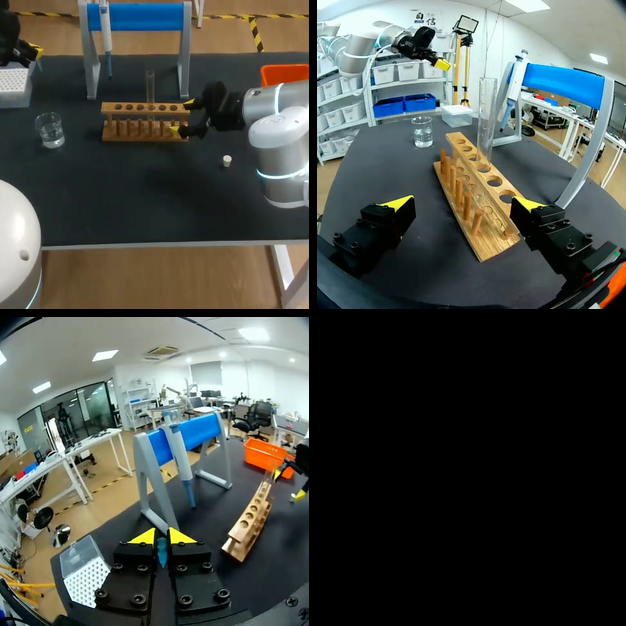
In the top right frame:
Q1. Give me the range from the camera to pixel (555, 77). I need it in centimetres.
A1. Pixel (555, 77) sits about 21.6 cm away.

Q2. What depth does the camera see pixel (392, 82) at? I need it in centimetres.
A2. Approximately 127.2 cm.

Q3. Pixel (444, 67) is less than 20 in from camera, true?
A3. yes

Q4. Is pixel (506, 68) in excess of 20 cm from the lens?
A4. yes

